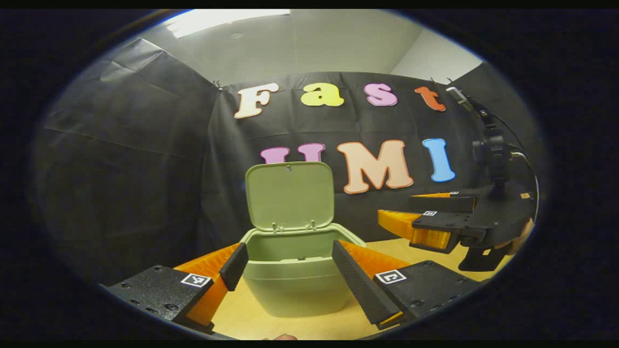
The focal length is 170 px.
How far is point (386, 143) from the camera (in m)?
0.744
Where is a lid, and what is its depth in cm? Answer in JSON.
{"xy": [290, 197], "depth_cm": 39.1}
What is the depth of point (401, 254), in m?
0.564
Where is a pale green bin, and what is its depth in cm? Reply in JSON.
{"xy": [300, 289], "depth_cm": 21.9}
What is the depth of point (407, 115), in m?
0.732
